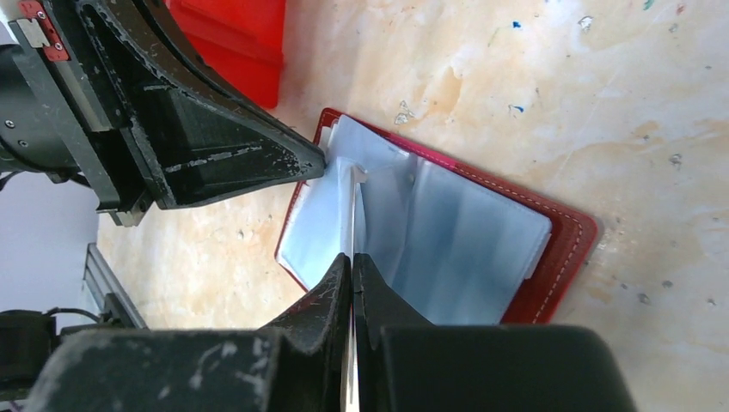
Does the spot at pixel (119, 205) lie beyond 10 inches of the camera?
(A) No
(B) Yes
(A) No
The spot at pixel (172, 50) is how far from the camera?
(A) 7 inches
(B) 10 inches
(A) 7 inches
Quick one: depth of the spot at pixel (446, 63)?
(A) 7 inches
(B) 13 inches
(A) 7 inches
